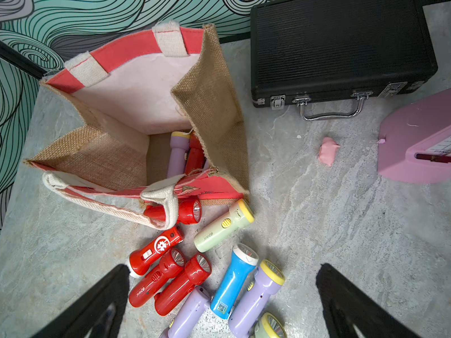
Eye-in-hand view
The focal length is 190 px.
What's the z-distance of the frontmost pale green flashlight near x=269, y=320 from the camera? Give it in inches. Answer: 12.8
Give the horizontal offset in the image from the fingertips to the blue flashlight near x=245, y=258. Give it in inches. Count right as positive. Answer: 1.8
I'm aiming for the red flashlight near x=196, y=272: left or right from here? Answer: left
How far is it from the fingertips to the black hard case near x=331, y=48? Give it in inches. Answer: 16.8
Tell me the along-axis distance from the gripper's tips to the red flashlight near x=196, y=272. Give it in inches. Answer: 6.6
